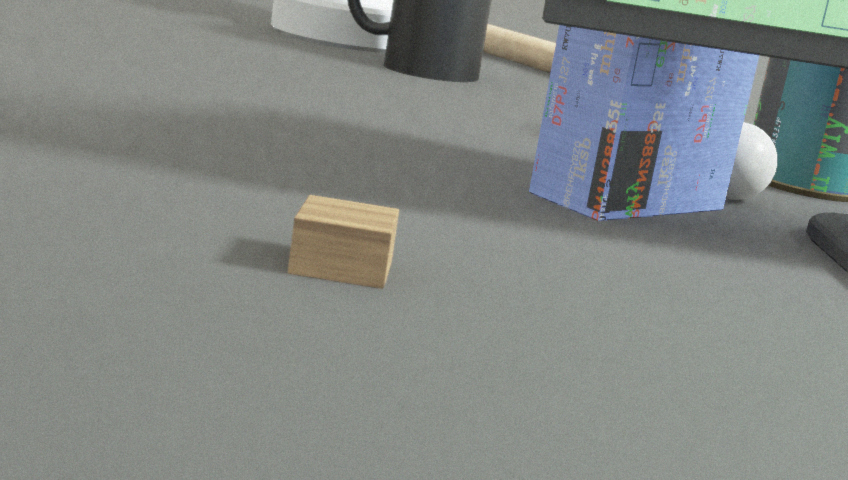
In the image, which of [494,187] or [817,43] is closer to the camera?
[817,43]

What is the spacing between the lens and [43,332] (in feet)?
0.966

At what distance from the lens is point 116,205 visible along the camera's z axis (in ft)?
1.347

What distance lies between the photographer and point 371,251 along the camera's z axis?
1.189ft

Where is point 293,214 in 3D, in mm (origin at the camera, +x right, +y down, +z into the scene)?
(-51, -10, 433)

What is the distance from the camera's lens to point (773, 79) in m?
0.619

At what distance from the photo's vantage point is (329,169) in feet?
1.677

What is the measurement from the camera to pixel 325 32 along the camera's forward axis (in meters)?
0.903

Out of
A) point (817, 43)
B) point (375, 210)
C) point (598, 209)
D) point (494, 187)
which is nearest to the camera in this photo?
point (375, 210)

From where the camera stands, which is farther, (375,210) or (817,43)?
(817,43)

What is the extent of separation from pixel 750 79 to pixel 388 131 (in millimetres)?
194

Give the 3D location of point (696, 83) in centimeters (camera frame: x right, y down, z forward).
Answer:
(12.3, -7.1, 50.5)

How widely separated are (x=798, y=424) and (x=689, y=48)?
22.9cm

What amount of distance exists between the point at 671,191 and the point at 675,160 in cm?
1.5

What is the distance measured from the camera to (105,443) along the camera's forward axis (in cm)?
24.4

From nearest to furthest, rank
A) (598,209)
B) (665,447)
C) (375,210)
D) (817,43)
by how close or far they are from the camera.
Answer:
(665,447)
(375,210)
(817,43)
(598,209)

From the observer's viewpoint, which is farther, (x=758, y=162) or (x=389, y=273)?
(x=758, y=162)

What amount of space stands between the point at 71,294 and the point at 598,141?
0.824 feet

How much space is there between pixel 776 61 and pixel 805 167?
0.202ft

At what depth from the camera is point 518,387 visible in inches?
12.06

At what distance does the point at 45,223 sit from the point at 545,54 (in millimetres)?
620

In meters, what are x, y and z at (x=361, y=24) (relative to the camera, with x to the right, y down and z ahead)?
(-0.047, -0.163, 0.843)

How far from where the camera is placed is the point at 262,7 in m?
1.105
